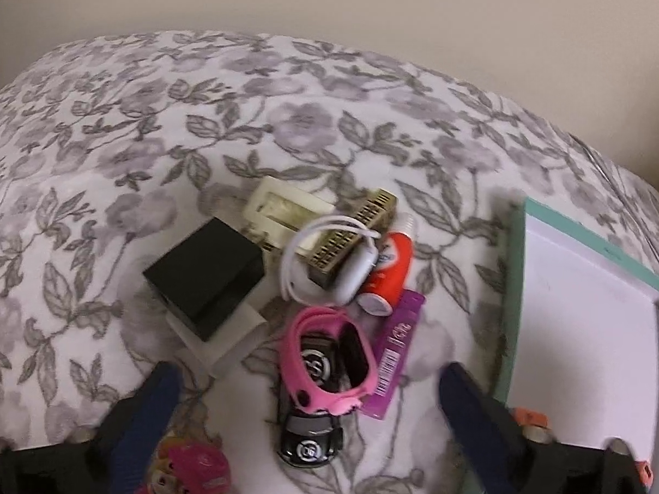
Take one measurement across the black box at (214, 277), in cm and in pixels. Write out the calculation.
Real size ~ 4.3 cm
Endpoints: (179, 244), (240, 303)
Size in the image = sqrt((240 - 179)**2 + (303 - 244)**2) = 85 px
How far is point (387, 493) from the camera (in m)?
0.150
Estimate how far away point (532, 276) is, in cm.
21.1
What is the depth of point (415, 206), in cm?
24.1
